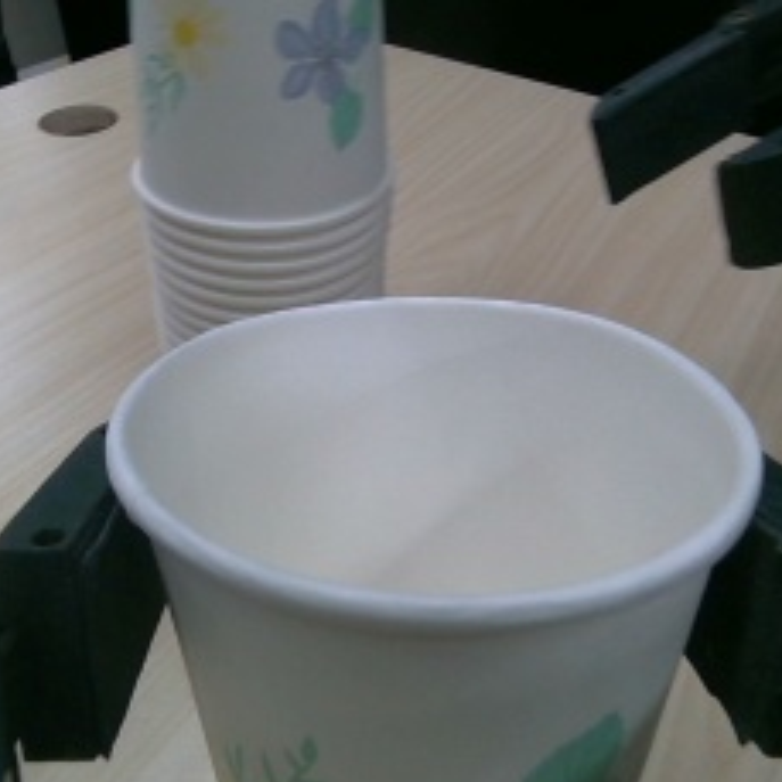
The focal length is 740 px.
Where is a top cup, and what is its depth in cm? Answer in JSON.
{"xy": [264, 128], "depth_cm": 17.0}
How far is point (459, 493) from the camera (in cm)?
10.5
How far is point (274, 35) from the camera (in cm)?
15.8
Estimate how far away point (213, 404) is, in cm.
9.1
